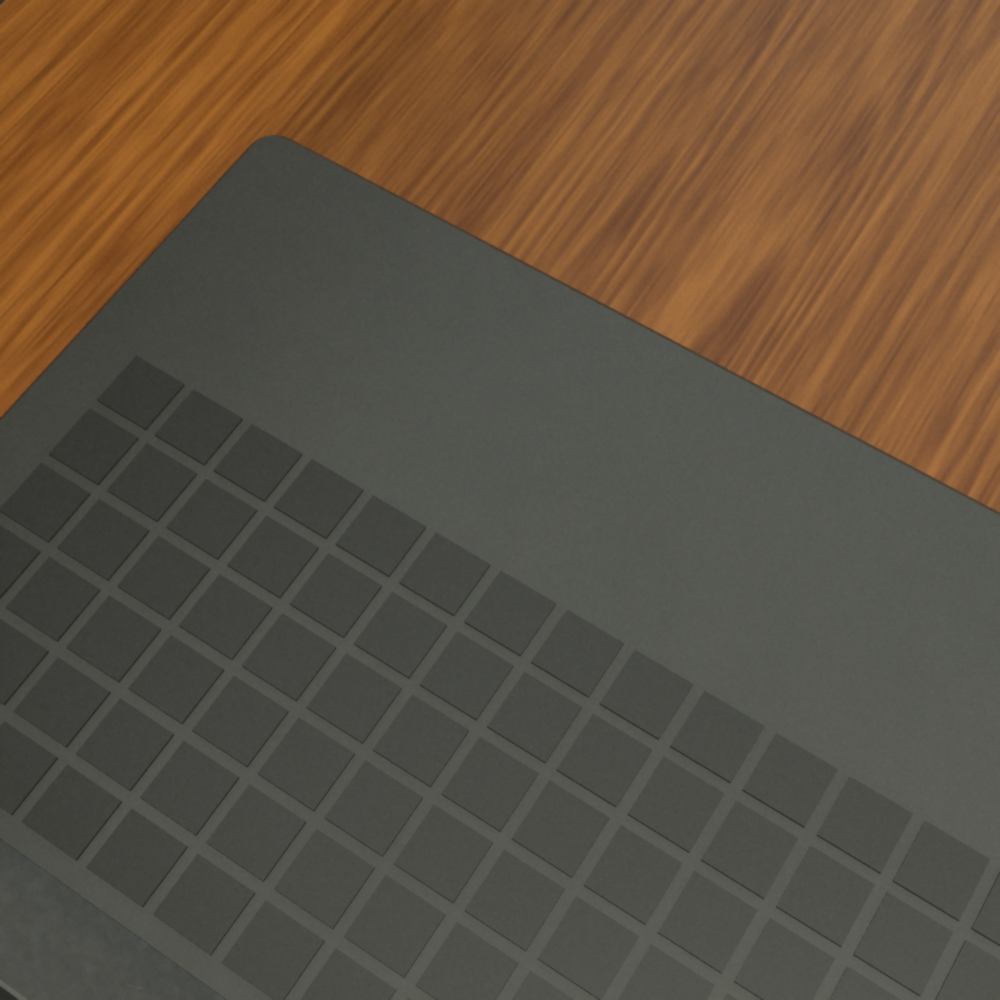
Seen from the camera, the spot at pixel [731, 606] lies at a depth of 14.7in.
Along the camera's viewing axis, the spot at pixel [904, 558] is 14.9in out.
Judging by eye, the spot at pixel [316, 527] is 15.1in from the camera.
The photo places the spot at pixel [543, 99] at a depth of 18.2in.
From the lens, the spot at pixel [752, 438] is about 15.6in away.
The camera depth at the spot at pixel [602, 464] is 15.4in.
